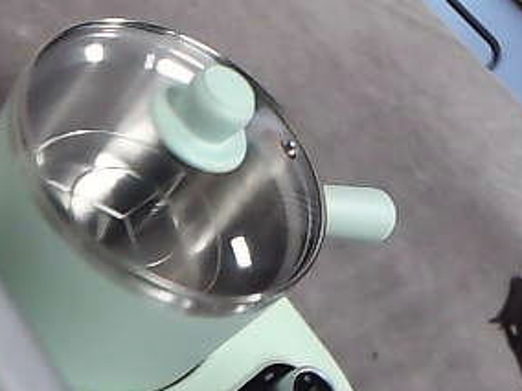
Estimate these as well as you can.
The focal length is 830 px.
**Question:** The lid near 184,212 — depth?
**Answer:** 39.8 centimetres

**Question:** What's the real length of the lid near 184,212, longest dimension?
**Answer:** 15.1 centimetres

